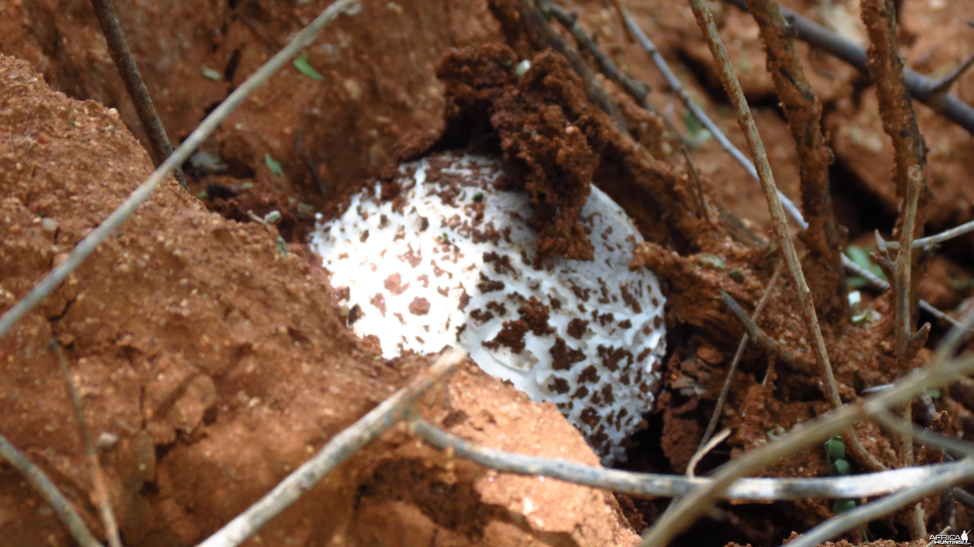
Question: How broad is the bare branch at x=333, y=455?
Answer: 0.6 cm

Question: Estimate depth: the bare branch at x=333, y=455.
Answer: 21.8 cm

